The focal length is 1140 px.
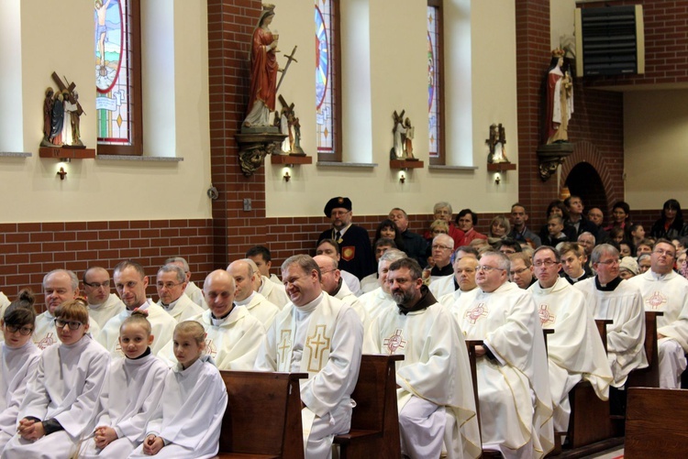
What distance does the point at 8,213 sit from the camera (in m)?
9.91

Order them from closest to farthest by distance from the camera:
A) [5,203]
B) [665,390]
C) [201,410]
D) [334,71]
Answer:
[665,390], [201,410], [5,203], [334,71]

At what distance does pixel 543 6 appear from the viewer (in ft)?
55.8

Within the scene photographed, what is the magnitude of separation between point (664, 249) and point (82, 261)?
5.39 meters

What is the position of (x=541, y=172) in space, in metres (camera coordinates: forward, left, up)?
(16.84, -2.93, 0.84)

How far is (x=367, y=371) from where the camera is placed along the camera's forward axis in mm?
6770

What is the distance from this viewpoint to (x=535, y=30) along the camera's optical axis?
1683 centimetres

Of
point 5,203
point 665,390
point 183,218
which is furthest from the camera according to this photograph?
point 183,218

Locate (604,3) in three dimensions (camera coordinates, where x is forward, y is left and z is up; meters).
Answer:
(17.89, -4.10, 3.56)

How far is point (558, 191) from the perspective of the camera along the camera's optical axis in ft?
56.9

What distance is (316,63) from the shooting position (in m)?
13.6

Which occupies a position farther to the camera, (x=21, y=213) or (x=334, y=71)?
(x=334, y=71)

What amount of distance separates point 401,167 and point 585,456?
255 inches

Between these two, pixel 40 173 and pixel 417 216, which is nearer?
pixel 40 173

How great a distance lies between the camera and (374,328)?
761cm

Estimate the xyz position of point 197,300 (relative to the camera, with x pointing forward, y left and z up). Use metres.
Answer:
(9.69, 1.25, -0.60)

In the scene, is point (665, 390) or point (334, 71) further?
point (334, 71)

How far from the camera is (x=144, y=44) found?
11.6m

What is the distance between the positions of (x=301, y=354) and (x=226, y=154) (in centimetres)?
535

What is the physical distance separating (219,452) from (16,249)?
4.44 meters

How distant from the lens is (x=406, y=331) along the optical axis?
7336 mm

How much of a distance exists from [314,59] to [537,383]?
621 cm

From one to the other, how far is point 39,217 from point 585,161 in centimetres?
1028
